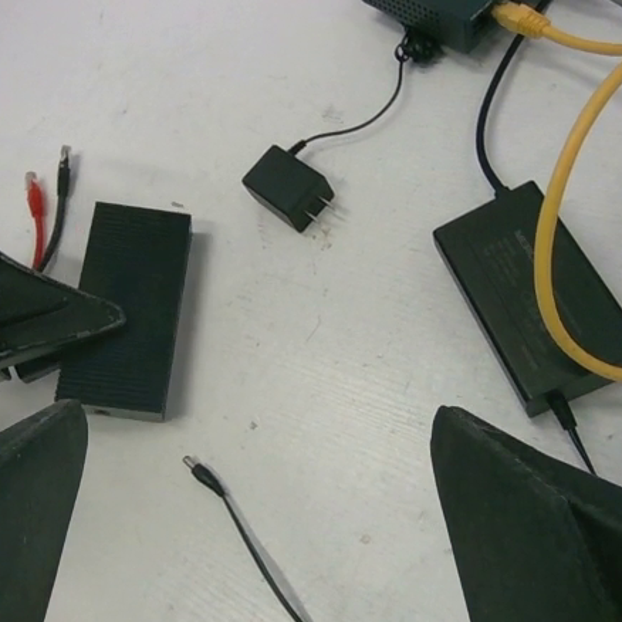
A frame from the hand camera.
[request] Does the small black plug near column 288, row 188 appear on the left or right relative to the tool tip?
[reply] right
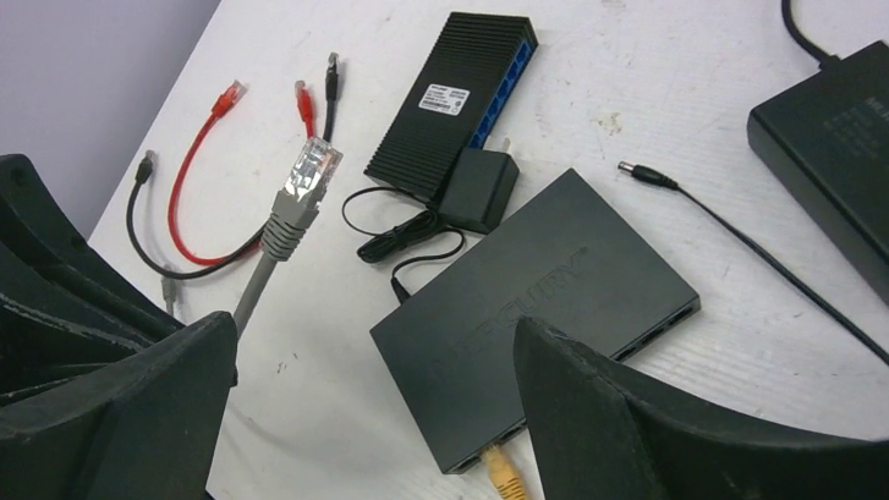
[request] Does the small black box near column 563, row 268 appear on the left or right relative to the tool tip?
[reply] right
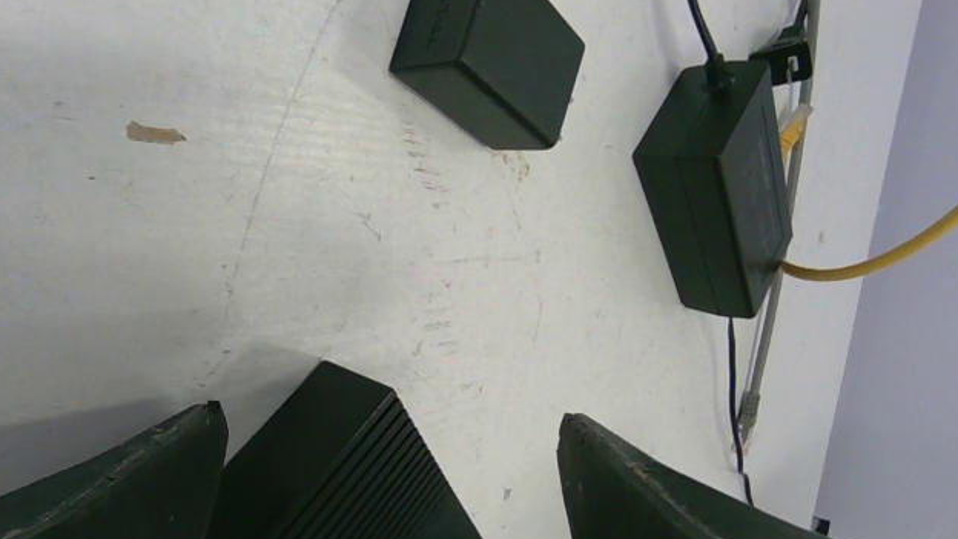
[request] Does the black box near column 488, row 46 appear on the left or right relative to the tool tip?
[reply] right
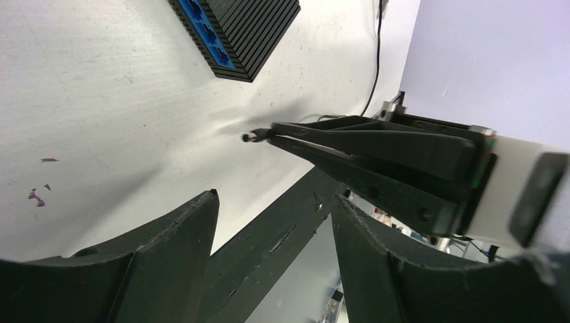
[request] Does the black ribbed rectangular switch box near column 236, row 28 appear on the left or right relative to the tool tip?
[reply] left
